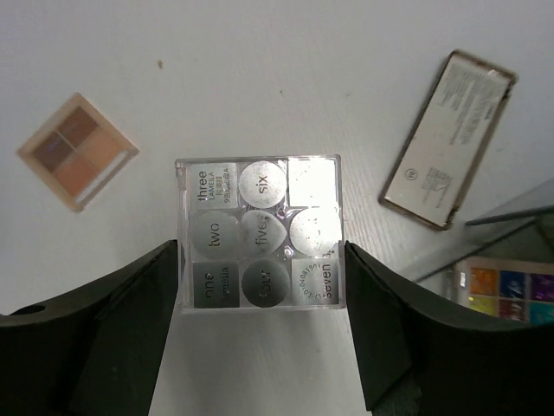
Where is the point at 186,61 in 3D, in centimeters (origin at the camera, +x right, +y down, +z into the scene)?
(-7.3, -12.3, 27.2)

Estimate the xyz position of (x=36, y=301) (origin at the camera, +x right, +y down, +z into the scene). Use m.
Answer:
(-0.182, 0.067, 0.254)

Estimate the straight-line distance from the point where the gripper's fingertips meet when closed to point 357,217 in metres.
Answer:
0.121

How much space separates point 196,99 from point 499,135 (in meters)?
0.233

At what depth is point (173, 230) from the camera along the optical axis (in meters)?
0.255

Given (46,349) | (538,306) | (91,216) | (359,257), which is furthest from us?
(91,216)

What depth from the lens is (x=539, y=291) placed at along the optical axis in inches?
8.79

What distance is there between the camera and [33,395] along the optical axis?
0.202 feet

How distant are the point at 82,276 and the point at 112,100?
0.140 m

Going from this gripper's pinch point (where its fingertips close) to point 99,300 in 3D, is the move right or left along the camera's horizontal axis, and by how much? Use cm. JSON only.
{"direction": "left", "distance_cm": 3.7}

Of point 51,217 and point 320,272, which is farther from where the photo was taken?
point 51,217

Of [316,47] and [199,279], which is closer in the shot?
[199,279]

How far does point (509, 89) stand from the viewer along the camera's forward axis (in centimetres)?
24.5

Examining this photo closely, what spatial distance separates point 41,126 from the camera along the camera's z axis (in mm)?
269

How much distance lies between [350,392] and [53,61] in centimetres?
34.8

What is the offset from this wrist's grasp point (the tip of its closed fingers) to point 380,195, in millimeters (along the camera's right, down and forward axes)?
(83, -30, 102)

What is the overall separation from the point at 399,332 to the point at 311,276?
4.9 cm

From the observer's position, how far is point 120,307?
0.089m

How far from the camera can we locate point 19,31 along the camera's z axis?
11.12 inches

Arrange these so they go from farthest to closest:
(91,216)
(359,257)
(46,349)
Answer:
1. (91,216)
2. (359,257)
3. (46,349)

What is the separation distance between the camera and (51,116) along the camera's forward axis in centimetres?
27.1

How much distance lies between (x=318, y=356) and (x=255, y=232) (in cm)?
15.0

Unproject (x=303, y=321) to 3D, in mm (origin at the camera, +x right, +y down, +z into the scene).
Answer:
(19, 77, 243)

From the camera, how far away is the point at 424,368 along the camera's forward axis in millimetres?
69

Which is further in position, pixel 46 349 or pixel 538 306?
pixel 538 306

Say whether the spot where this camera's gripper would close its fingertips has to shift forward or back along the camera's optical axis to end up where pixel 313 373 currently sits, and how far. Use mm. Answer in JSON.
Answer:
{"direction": "forward", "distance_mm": 89}

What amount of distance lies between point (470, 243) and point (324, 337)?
0.126 metres
